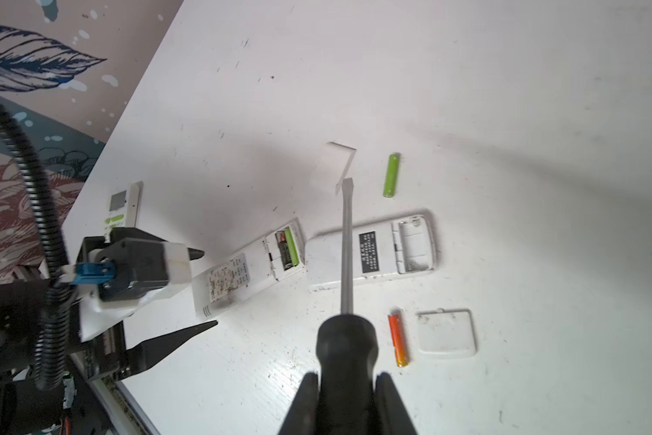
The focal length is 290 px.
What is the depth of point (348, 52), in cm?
38.3
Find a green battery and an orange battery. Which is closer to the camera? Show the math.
Green battery: at (393, 156), depth ≈ 31.4 cm
Orange battery: at (401, 357), depth ≈ 25.9 cm
Depths: 25.9 < 31.4
Closer to the camera: orange battery
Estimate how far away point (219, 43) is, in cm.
49.7
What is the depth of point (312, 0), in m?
0.436
